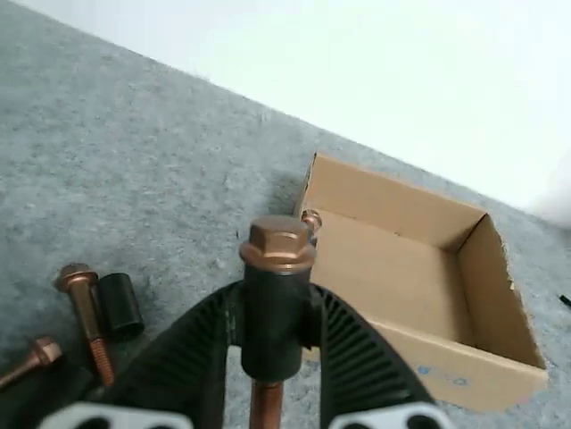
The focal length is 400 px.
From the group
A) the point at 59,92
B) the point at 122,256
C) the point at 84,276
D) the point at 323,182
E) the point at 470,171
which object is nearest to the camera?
the point at 84,276

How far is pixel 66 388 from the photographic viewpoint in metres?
0.184

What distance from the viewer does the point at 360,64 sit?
16.82 inches

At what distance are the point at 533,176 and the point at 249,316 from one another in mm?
441

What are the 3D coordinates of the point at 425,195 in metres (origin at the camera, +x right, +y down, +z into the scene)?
(0.108, -0.016, 0.337)

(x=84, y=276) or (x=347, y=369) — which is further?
(x=84, y=276)

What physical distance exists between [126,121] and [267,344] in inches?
12.71

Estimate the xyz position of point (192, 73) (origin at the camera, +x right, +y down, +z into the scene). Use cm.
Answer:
(-12.3, -16.7, 47.8)

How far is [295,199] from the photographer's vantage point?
1.195ft

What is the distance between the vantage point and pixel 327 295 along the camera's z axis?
0.123 meters

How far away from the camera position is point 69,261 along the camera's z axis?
0.247m

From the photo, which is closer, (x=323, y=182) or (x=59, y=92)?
(x=323, y=182)

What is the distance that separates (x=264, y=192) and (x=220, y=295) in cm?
24.5

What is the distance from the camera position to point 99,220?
27.8cm

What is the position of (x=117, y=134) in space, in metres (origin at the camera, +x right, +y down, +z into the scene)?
(-0.158, -0.071, 0.357)

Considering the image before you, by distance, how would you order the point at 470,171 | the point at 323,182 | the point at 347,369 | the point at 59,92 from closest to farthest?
the point at 347,369 < the point at 323,182 < the point at 59,92 < the point at 470,171

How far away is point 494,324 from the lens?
282 millimetres

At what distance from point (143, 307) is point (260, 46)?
317 mm

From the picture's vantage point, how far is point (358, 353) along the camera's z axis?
0.096 meters

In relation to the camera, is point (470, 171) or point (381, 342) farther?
point (470, 171)

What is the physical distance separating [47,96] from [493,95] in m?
0.430

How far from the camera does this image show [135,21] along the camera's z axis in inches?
17.97

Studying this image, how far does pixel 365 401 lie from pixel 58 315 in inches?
7.86
